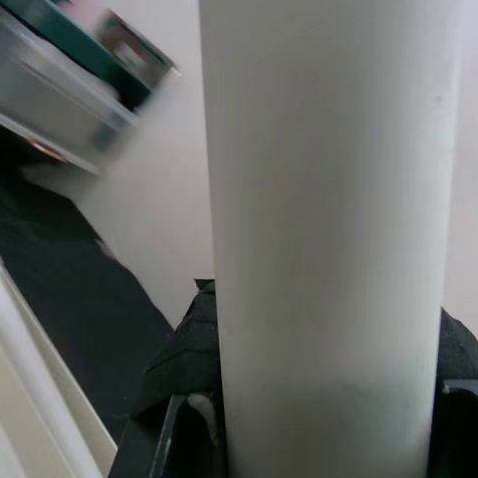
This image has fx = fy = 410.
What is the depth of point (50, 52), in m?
0.671
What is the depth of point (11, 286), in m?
0.423
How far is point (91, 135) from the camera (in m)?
0.817
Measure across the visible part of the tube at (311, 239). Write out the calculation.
Actual size: about 3.4 cm
Edges: (213, 239), (446, 239)
Size in pixels = 446 - 213 = 233 px
